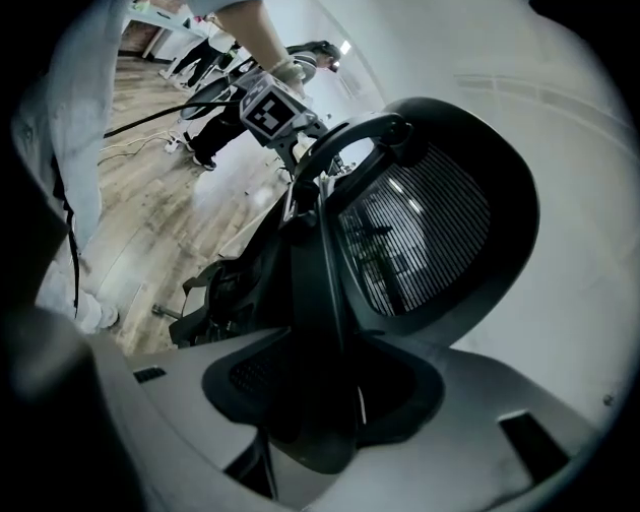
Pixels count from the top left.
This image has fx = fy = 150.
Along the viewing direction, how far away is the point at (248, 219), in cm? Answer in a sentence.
From the viewpoint of this photo, the point at (248, 219) is 152.4 centimetres away.
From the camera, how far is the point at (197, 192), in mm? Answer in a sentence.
From where the picture was taken, the point at (197, 192) is about 1057 millimetres away.
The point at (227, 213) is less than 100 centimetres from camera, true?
no
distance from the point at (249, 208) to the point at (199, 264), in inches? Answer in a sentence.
The direct distance between the point at (249, 208) and the point at (199, 264) works out to 35.8 inches.
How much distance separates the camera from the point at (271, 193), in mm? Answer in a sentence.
Looking through the camera, the point at (271, 193) is about 2151 millimetres away.
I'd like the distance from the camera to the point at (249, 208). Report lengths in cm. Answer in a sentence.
The distance between the lens and the point at (249, 208) is 159.8 centimetres.
